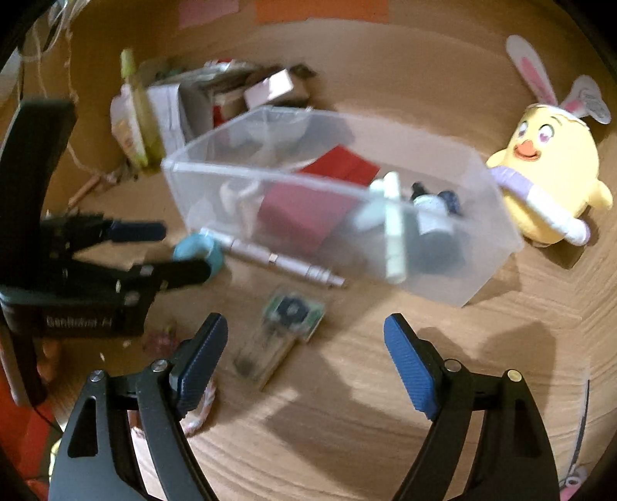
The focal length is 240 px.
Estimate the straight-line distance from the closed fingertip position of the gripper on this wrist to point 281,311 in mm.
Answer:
21

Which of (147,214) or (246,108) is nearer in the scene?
(147,214)

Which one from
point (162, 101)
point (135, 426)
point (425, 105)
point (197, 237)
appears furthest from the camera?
point (425, 105)

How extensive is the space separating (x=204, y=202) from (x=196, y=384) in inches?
5.66

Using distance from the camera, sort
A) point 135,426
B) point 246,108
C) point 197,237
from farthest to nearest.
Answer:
point 246,108
point 197,237
point 135,426

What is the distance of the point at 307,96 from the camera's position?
311 millimetres

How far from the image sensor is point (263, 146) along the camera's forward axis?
0.277 meters

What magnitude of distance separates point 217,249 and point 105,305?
0.108 metres

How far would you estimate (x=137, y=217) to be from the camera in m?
0.235

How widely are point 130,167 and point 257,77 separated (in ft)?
0.891

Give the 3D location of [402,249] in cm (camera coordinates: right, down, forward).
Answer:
(6.0, -0.4, 13.7)

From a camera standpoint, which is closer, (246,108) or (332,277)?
(332,277)

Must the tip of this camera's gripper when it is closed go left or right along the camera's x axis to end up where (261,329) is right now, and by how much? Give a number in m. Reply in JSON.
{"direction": "left", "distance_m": 0.027}

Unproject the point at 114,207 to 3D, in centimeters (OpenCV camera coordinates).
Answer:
(-27.3, -6.9, 25.7)

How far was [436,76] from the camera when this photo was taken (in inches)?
8.71

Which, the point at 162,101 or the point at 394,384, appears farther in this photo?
the point at 162,101

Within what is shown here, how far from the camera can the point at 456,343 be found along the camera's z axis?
0.439 feet

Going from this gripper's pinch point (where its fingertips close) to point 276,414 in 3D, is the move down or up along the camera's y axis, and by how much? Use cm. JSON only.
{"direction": "down", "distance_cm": 5.2}

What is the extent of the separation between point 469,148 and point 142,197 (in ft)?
1.349

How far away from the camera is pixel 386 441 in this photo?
9.6 cm

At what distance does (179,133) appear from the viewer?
0.255 metres

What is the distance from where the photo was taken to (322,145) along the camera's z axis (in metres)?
0.262

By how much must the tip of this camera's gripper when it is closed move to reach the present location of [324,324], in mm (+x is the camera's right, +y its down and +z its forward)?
(12, 8, 21)

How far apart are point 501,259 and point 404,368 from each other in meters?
0.092

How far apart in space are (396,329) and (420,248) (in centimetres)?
5.6

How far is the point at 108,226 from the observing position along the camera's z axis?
13.9cm

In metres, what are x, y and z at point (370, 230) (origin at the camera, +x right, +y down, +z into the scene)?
(0.039, -0.015, 0.136)
